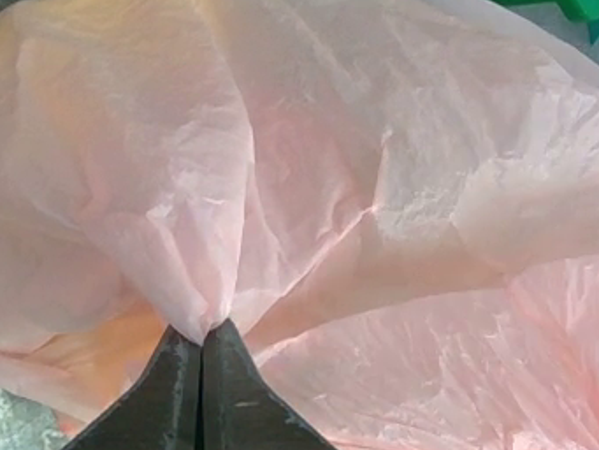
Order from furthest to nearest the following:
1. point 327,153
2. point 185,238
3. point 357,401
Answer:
point 327,153
point 357,401
point 185,238

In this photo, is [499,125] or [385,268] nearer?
[385,268]

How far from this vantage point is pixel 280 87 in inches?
7.83

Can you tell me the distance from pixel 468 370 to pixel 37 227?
0.105m

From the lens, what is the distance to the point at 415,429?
171mm

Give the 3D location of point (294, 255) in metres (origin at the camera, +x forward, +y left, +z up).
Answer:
(0.174, 0.002, -0.007)

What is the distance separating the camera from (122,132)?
16.2 centimetres

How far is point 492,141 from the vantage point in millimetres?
205

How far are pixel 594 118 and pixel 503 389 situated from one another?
0.080 m

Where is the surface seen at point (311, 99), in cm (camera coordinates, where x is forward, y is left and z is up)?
(19.8, -0.3, 3.2)

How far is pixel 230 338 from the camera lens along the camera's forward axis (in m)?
0.127

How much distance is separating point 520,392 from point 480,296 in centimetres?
2.4

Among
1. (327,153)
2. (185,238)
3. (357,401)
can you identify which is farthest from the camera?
(327,153)

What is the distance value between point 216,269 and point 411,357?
0.057 meters

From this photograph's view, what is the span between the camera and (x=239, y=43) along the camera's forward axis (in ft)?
0.681

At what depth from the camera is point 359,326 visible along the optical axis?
6.82 inches

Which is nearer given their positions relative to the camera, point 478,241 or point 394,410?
point 394,410

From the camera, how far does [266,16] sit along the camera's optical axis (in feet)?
0.707

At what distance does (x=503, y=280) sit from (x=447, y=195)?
2.5cm

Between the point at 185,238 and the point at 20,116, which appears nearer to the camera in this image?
the point at 185,238

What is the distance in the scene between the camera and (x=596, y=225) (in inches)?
7.96

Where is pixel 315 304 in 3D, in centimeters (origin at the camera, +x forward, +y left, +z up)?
(17.6, -0.3, -1.8)

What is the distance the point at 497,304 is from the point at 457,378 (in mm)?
22
